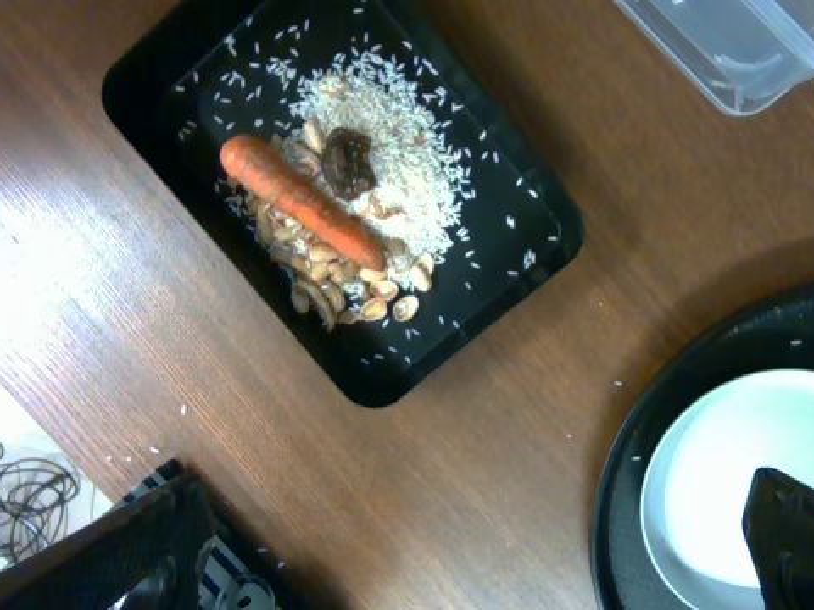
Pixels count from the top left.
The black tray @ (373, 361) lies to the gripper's left.
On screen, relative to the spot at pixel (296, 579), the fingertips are higher.
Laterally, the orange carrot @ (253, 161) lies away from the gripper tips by 14.2 centimeters to the left.
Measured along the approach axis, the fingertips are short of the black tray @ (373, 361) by 25.7 centimeters.
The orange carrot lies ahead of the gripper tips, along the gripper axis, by 27.2 centimeters.
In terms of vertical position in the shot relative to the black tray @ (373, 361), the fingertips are further down.
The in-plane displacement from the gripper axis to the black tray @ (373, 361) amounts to 7.6 centimeters to the left and 13.2 centimeters down.
